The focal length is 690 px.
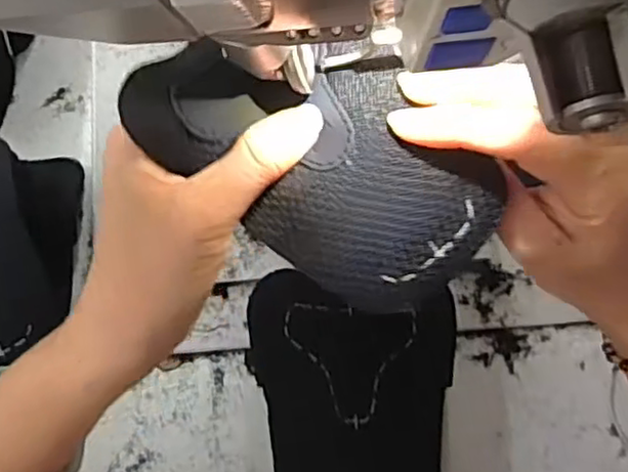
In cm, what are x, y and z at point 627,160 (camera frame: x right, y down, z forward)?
(10.2, -2.6, 23.5)

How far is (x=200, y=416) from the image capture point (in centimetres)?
40.0

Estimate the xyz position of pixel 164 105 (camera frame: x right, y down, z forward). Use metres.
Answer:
(-0.052, -0.045, 0.230)

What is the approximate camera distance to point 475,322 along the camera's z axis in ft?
1.354

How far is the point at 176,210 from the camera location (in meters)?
0.225

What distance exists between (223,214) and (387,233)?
0.063 meters

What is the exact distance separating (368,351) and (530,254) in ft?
0.409

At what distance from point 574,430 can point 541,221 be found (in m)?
0.189

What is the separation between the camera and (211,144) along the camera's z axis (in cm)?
23.6

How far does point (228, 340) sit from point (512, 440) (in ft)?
0.546

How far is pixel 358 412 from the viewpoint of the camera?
0.354 m

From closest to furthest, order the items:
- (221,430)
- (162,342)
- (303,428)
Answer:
(162,342), (303,428), (221,430)

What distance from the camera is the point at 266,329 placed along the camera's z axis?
0.366 metres

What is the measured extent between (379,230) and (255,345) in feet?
0.461

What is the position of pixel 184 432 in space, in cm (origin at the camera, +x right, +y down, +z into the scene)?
(-7.5, 11.2, 39.7)

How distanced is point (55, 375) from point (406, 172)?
0.149 meters

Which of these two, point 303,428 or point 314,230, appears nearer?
point 314,230

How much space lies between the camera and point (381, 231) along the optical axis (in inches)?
10.03

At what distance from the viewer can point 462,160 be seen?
9.73 inches

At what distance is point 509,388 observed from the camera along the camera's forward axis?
404mm

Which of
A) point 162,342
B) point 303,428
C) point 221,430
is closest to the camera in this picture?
point 162,342
